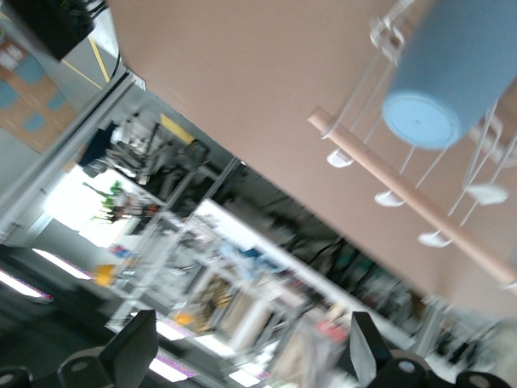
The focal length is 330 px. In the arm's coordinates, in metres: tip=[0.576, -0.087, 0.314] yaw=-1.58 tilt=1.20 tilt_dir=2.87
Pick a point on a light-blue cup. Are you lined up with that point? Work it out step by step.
Light-blue cup: pixel (459, 75)
Where the gripper would land if it went straight down: (390, 105)
Offset right in the picture ~ 0.027 m
Offset up in the picture ~ 0.026 m
Picture right, in the arm's axes = (cos(yaw), sin(yaw)) = (cos(-1.58), sin(-1.58)) = (-0.009, -1.000)
Picture up, in the arm's axes = (-sin(yaw), cos(yaw)) = (1.000, -0.009)
Move = offset right * picture right + offset up * picture up = 0.027 * (-0.009, -1.000) + 0.026 * (1.000, -0.009) = (0.026, -0.027) m
New position = tip + move = (0.576, -0.087) + (0.026, -0.027) = (0.602, -0.114) m
Length of the move = sqrt(0.026**2 + (-0.027)**2) = 0.037 m
Lined up (within 0.02 m)? 0.037 >= 0.02, so no
